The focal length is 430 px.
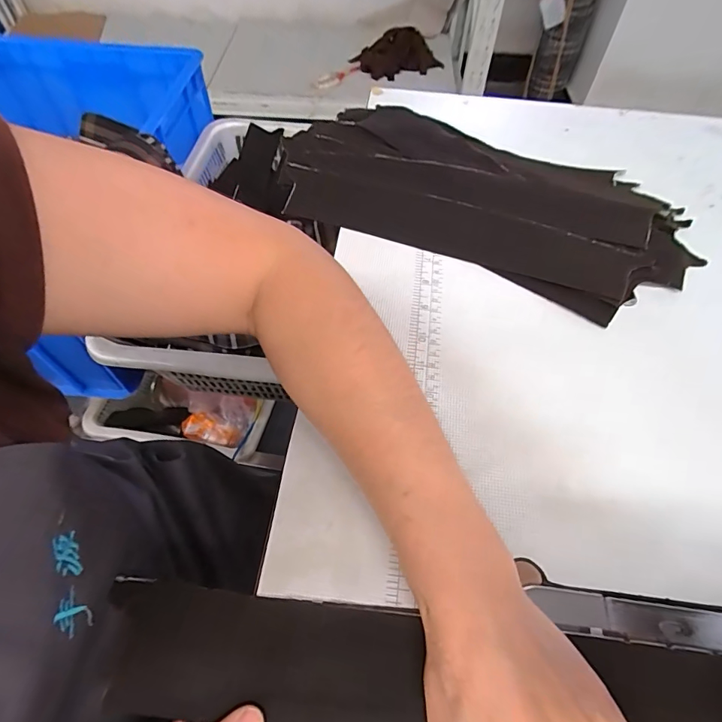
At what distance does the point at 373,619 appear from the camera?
0.21m

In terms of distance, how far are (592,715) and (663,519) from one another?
11.6 centimetres

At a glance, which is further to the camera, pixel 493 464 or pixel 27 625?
pixel 493 464

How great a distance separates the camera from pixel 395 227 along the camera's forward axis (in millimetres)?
365

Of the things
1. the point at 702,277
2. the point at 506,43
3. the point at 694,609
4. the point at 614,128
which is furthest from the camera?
the point at 506,43

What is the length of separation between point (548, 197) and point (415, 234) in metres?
0.11

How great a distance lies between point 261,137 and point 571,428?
2.095ft

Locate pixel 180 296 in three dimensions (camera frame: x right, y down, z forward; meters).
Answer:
(-0.085, -0.030, 0.206)

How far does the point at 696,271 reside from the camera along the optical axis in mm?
358

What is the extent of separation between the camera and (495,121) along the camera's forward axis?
482 mm

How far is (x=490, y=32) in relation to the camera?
140.9 cm

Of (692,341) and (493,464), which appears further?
(692,341)

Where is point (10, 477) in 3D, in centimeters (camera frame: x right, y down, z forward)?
(-12.6, 4.2, 15.7)

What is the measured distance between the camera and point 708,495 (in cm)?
25.1

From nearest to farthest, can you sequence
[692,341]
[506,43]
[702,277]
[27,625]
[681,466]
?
[27,625] < [681,466] < [692,341] < [702,277] < [506,43]

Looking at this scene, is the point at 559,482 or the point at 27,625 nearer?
the point at 27,625

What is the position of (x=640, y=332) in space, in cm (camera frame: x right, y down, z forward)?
(20.4, -2.1, 31.4)

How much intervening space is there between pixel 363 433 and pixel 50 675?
14.9cm

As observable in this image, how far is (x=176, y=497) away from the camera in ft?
1.21

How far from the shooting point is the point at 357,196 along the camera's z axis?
386mm

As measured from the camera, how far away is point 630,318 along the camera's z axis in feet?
1.05

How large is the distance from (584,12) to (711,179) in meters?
2.03

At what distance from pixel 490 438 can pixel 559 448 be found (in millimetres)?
42
